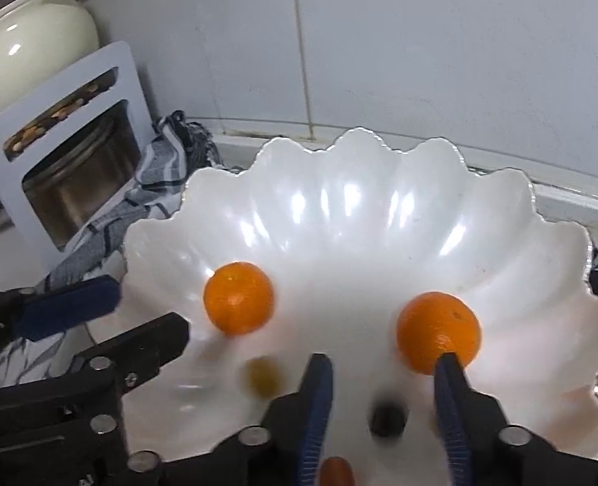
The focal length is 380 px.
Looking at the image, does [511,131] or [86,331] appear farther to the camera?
[86,331]

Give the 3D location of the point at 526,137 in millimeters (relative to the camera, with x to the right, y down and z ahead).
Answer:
(161, -80, 234)

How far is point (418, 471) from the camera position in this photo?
156 mm

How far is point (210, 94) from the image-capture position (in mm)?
358

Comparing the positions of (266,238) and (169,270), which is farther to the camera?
(266,238)

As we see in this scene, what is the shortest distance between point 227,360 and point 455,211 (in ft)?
0.601

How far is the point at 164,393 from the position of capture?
19.4 cm

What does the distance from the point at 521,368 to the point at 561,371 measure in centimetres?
2.7

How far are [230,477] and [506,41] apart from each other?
0.267m

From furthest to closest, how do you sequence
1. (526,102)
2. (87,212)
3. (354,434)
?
(87,212) > (526,102) > (354,434)

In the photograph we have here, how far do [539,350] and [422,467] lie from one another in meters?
0.091

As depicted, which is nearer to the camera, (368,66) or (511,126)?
(511,126)

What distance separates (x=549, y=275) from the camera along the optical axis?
0.186m

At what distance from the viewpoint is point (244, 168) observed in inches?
14.65

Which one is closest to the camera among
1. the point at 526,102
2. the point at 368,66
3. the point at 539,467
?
the point at 539,467

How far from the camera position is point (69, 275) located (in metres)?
0.301

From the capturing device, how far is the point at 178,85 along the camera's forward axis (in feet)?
1.213

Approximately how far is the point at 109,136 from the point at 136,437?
0.308 metres

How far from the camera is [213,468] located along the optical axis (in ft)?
0.224

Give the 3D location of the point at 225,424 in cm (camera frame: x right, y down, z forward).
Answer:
(-4.5, 9.8, 19.3)

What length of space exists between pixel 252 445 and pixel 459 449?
47 millimetres

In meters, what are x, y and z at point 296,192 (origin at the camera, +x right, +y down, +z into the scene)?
(-0.002, -0.037, 0.282)

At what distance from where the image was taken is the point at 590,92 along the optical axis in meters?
0.185
